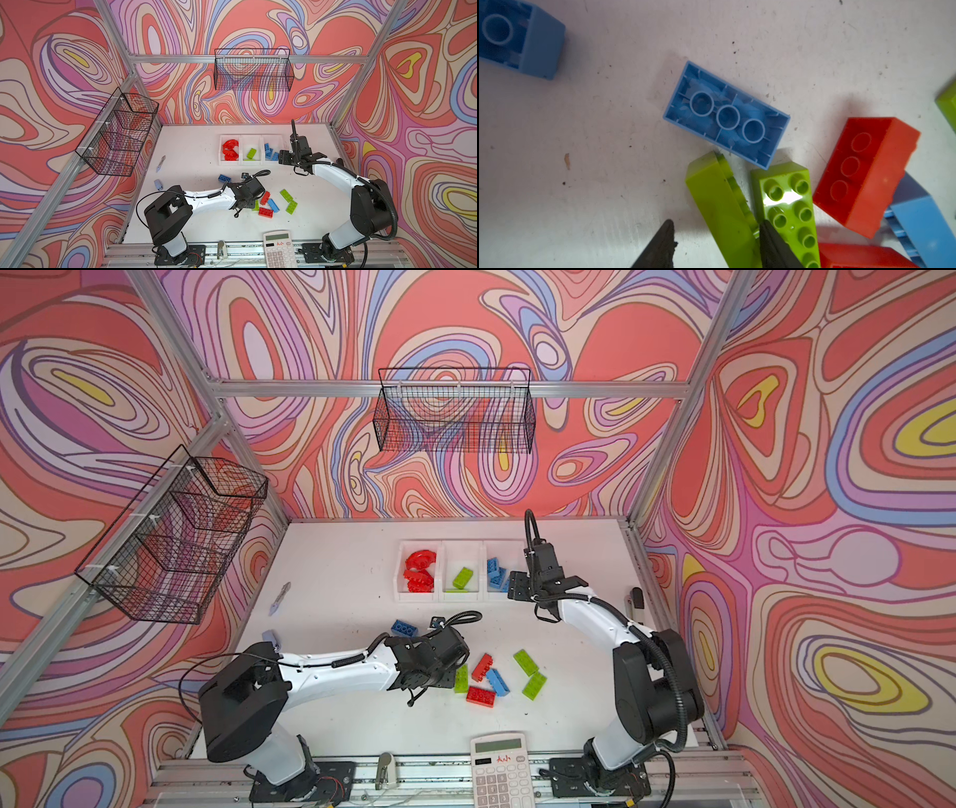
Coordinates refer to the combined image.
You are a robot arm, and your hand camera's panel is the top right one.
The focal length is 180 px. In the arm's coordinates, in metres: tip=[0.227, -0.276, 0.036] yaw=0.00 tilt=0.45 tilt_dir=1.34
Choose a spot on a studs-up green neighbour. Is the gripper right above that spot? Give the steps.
Studs-up green neighbour: pixel (788, 208)
Spot straight below the gripper: (715, 232)
Offset right in the picture ≈ 0.045 m
Offset up in the picture ≈ 0.007 m
Picture right, in the arm's axes = (cos(yaw), sin(yaw)) = (cos(0.00), sin(0.00)) = (1.000, 0.000)
Picture up, in the arm's axes = (-sin(yaw), cos(yaw)) = (0.000, 1.000)
Move = offset right × picture right + offset up × picture up = 0.045 × (1.000, 0.000) + 0.007 × (0.000, 1.000) = (0.045, 0.007) m
Target = tip + move = (0.227, -0.276) + (0.045, 0.007) = (0.272, -0.269) m
Length of the move = √(0.045² + 0.007²) = 0.046 m
Lined up (within 0.02 m)? 0.046 ≥ 0.02, so no
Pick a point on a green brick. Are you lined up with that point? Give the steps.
Green brick: pixel (722, 222)
Spot straight below the gripper: (715, 232)
Offset right in the picture ≈ 0.003 m
Offset up in the picture ≈ 0.007 m
Picture right, in the arm's axes = (cos(yaw), sin(yaw)) = (cos(0.00), sin(0.00)) = (1.000, 0.000)
Picture up, in the arm's axes = (-sin(yaw), cos(yaw)) = (0.000, 1.000)
Move = offset right × picture right + offset up × picture up = 0.003 × (1.000, 0.000) + 0.007 × (0.000, 1.000) = (0.003, 0.007) m
Target = tip + move = (0.227, -0.276) + (0.003, 0.007) = (0.230, -0.269) m
Length of the move = √(0.003² + 0.007²) = 0.008 m
Lined up (within 0.02 m)? 0.008 < 0.02, so yes
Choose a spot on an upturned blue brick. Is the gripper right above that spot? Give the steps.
Upturned blue brick: pixel (726, 114)
Spot straight below the gripper: (715, 232)
Offset right in the picture ≈ 0.008 m
Offset up in the picture ≈ 0.060 m
Picture right, in the arm's axes = (cos(yaw), sin(yaw)) = (cos(0.00), sin(0.00)) = (1.000, 0.000)
Picture up, in the arm's axes = (-sin(yaw), cos(yaw)) = (0.000, 1.000)
Move = offset right × picture right + offset up × picture up = 0.008 × (1.000, 0.000) + 0.060 × (0.000, 1.000) = (0.008, 0.060) m
Target = tip + move = (0.227, -0.276) + (0.008, 0.060) = (0.235, -0.216) m
Length of the move = √(0.008² + 0.060²) = 0.061 m
Lined up (within 0.02 m)? 0.061 ≥ 0.02, so no
